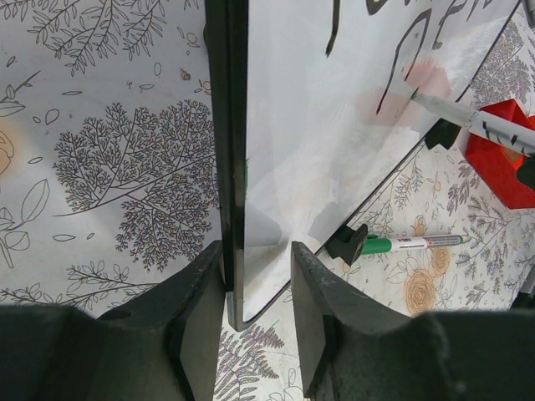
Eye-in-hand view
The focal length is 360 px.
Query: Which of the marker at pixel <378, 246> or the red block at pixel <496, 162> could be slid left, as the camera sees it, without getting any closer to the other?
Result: the marker
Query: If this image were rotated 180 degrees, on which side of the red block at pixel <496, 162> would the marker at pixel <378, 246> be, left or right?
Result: right
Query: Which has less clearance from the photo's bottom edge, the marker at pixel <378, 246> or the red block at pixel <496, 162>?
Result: the marker
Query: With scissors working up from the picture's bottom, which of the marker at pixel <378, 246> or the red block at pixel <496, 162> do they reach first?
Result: the marker
